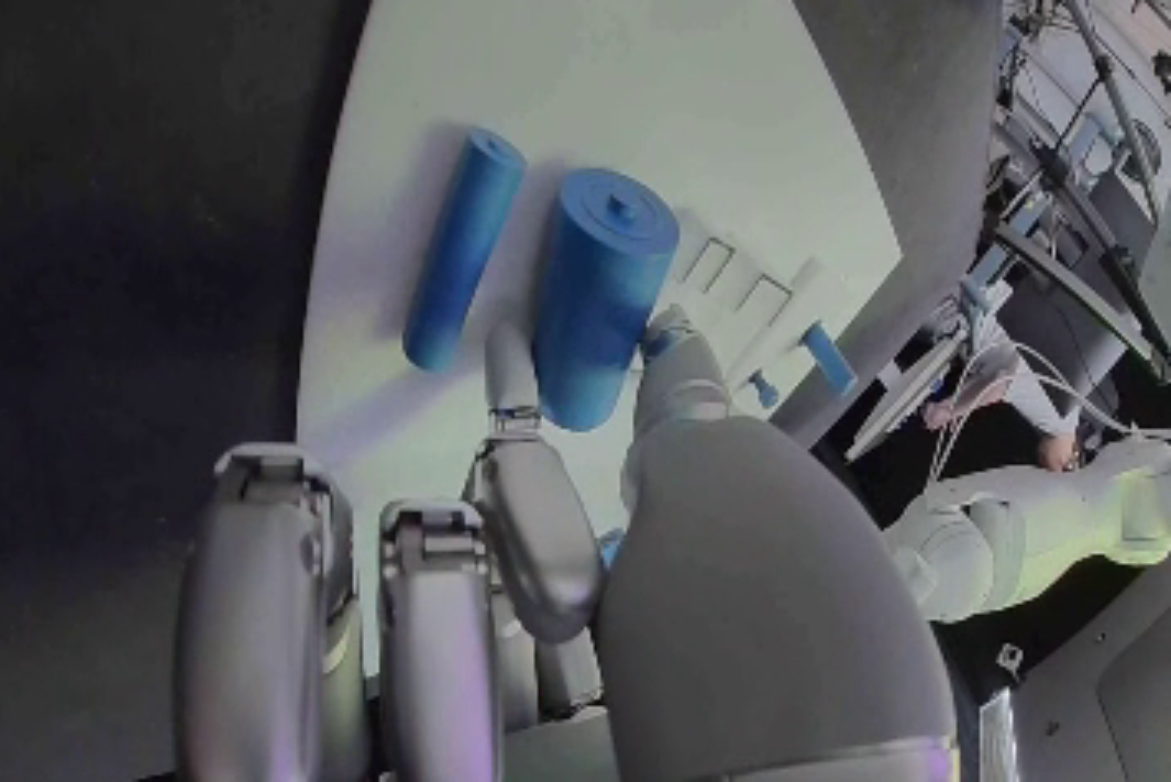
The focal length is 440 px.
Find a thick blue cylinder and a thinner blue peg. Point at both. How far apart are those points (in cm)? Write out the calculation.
Thick blue cylinder: pixel (601, 292), depth ≈ 10.2 cm
Thinner blue peg: pixel (460, 245), depth ≈ 9.1 cm
Gap in the image plane ≈ 3.2 cm
Depth gap = 10.2 − 9.1 = 1.1 cm
Total distance = √(gap in the image plane² + depth gap²) = √(3.2² + 1.1²) = 3.4 cm
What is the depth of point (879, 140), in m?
0.178
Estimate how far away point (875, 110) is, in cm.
16.0
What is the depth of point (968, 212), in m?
0.350
